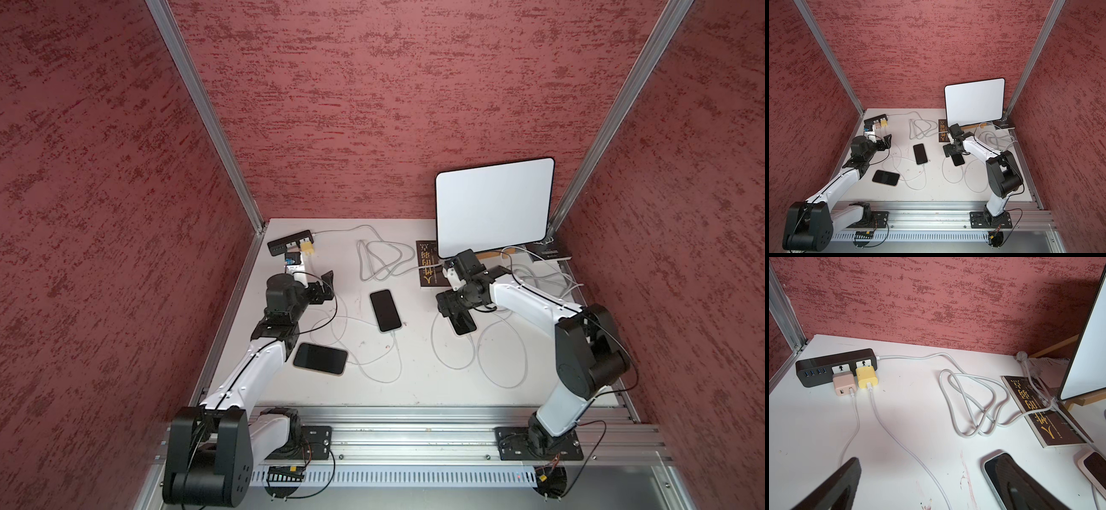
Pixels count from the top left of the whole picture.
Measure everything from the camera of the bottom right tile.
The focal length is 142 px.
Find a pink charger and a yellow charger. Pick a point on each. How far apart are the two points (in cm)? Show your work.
Pink charger: at (842, 384), depth ≈ 30.4 cm
Yellow charger: at (866, 377), depth ≈ 32.7 cm
Difference in the image plane ≈ 4.4 cm
Depth difference = 32.7 - 30.4 = 2.3 cm
Straight-line distance = sqrt(difference in the image plane^2 + depth difference^2) = sqrt(4.4^2 + 2.3^2) = 5.0 cm
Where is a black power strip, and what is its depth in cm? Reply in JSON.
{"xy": [835, 366], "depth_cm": 31.3}
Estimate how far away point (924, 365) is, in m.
0.43
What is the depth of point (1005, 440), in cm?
31.8
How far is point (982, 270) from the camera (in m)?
0.36
